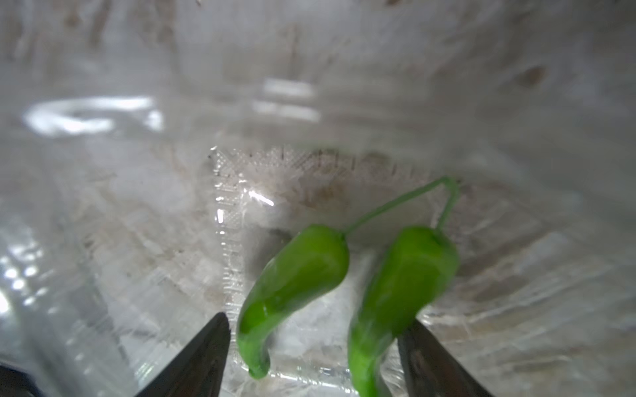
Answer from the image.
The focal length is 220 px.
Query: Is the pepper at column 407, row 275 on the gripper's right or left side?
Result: Right.
